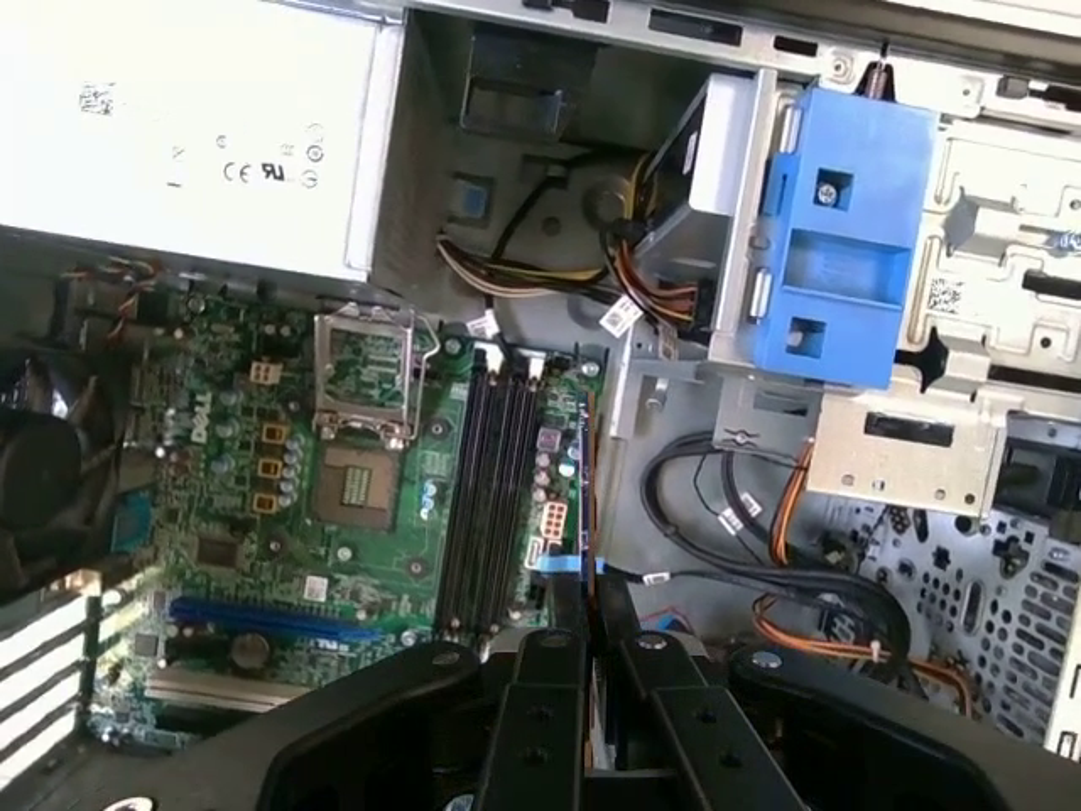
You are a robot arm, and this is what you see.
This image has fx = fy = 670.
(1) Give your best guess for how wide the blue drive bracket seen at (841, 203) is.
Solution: 1.8in
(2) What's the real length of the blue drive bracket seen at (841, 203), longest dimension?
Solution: 3.2in
